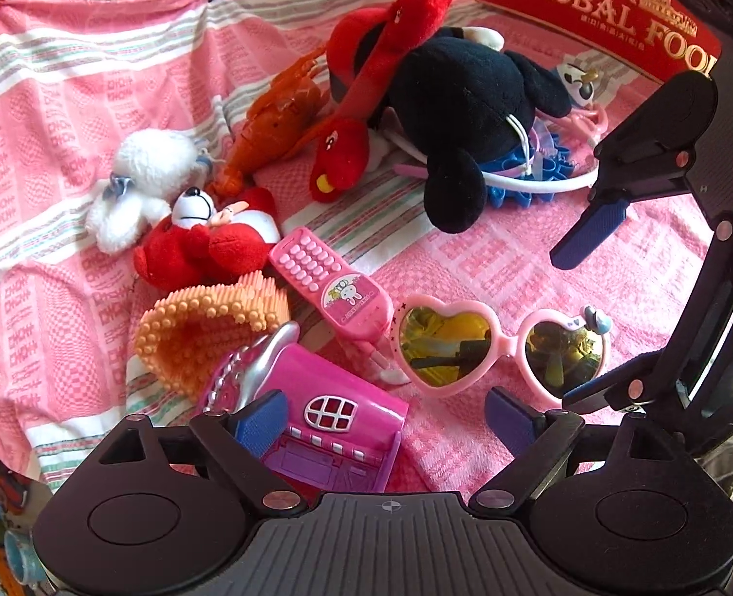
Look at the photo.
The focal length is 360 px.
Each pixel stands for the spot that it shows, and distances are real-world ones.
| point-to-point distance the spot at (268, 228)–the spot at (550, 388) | 19.8 cm |
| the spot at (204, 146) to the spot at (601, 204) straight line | 36.2 cm |
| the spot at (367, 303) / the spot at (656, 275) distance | 20.1 cm |
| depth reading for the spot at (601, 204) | 14.0 cm |
